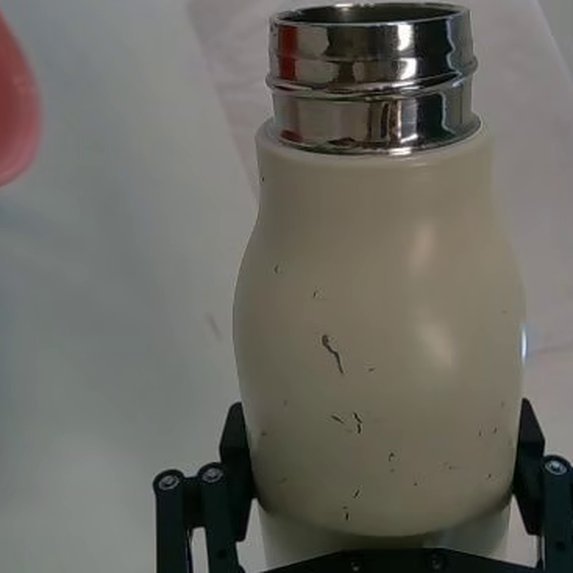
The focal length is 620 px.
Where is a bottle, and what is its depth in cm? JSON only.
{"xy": [380, 303], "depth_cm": 12.1}
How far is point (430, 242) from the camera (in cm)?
12.0
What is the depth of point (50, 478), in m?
0.223
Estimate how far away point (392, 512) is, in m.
0.137
